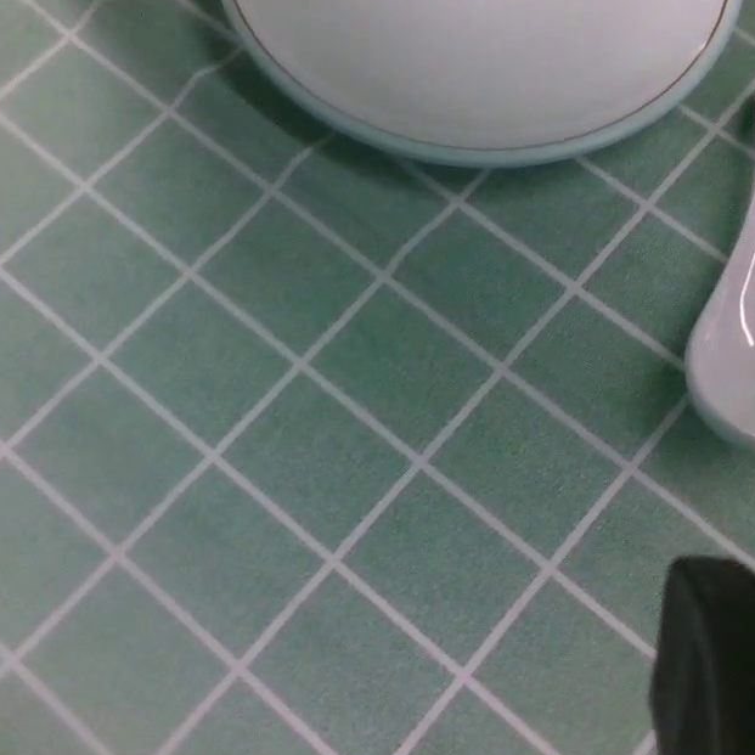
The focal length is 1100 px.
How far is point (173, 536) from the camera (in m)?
0.318
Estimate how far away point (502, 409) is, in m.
0.336
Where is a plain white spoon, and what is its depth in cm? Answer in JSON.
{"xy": [754, 389], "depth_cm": 33.1}
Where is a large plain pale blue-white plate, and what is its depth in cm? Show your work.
Pixel: (490, 28)
Endpoints: (236, 29), (732, 29)
Size in pixels = 732 − 236 = 496 px
Physical size ≈ 16.5 cm
Distance = focal length × physical size / size in pixels = 1100 × 16.5 / 496 = 36.6 cm
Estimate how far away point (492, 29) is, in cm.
38.1
